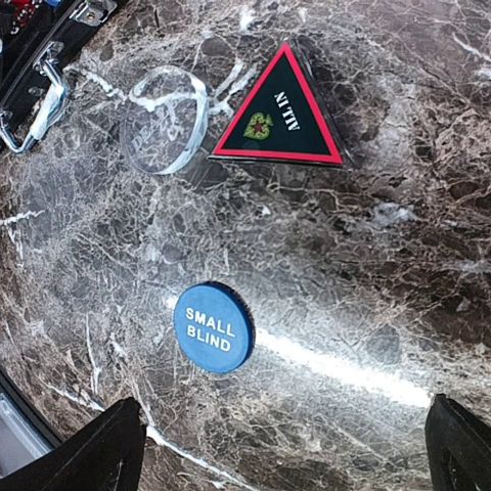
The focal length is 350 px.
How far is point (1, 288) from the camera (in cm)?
31.1
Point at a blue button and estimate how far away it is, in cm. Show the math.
Pixel: (215, 331)
Endpoints: (199, 284), (228, 371)
Span in pixels = sqrt((228 - 199)**2 + (371 - 284)**2) = 92 px
Actual span ~ 4.8 cm
Depth = focal length * actual span / span in pixels = 350 * 4.8 / 92 = 18.3 cm
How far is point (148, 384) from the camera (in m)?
0.21
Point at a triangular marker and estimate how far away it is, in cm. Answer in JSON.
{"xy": [280, 123], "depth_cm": 13.9}
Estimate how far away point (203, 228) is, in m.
0.17
